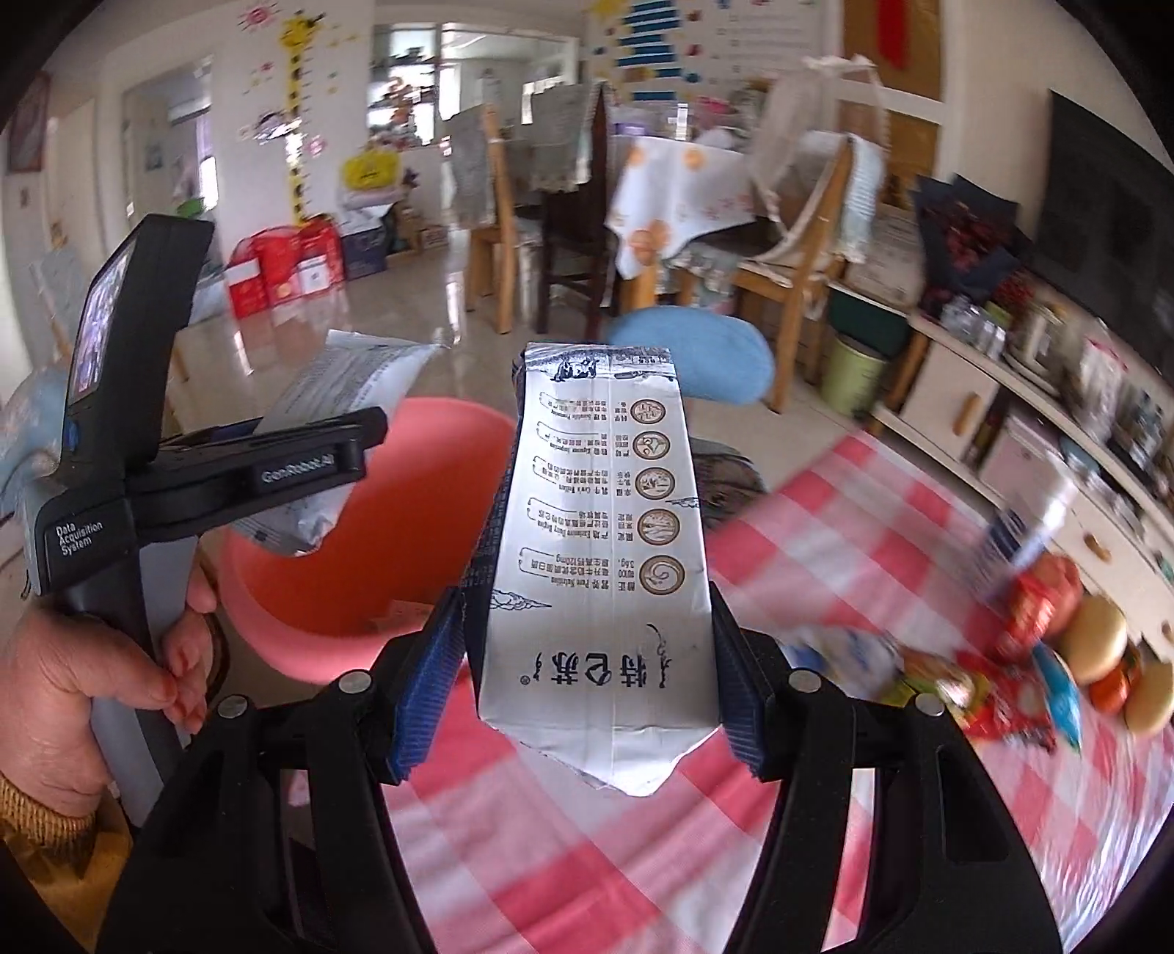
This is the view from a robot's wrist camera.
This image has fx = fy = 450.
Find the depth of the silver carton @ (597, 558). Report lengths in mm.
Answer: 107mm.
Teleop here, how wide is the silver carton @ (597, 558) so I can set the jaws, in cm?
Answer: Looks like 6.1cm.
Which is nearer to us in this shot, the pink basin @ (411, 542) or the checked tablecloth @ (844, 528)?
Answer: The nearer one is the checked tablecloth.
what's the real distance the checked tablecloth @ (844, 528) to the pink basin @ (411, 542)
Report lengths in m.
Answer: They're about 0.373m apart.
